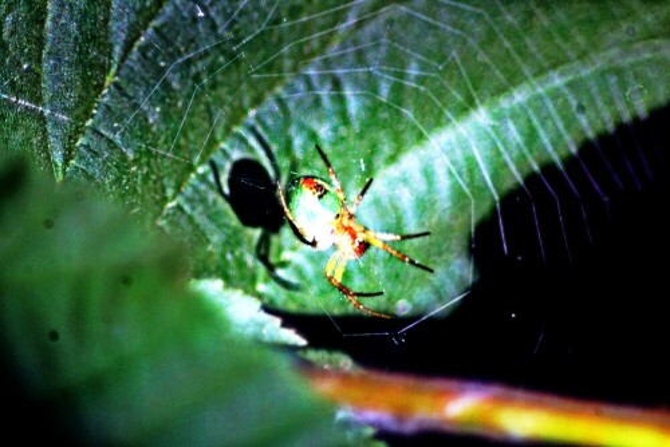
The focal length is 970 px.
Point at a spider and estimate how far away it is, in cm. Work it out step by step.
Pixel: (337, 228)
Edges: (295, 178), (389, 317)
Span in pixels = √((389 - 295)² + (317 - 178)²) = 168 px
Physical span ≈ 1.0 cm
Depth = focal length · physical span / span in pixels = 970 · 1.0 / 168 = 5.8 cm
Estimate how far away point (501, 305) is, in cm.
5.3
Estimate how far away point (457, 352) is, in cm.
5.0
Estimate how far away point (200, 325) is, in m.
0.027
